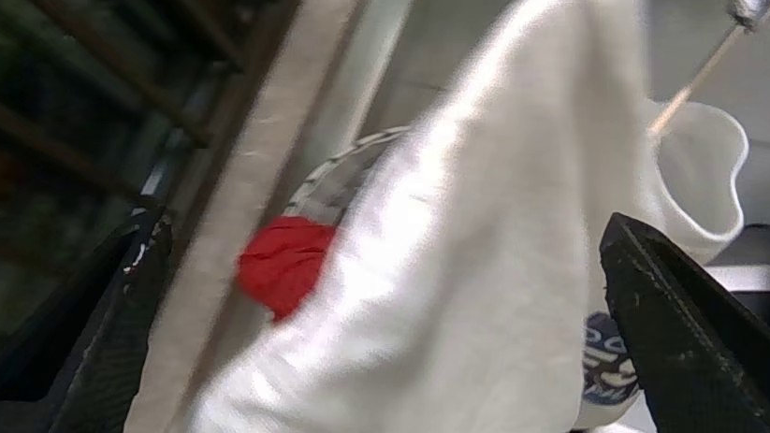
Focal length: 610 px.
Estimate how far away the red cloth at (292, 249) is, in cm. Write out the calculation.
Real size: about 12.6 cm
Opposite edges: (254, 299), (314, 222)
Apparent size = sqrt((314 - 254)^2 + (299 - 222)^2) = 98 px
Depth = focal length * real size / apparent size = 610 * 12.6 / 98 = 78.4 cm
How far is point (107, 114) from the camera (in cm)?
80.8
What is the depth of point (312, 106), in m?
0.946
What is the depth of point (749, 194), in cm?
93.2
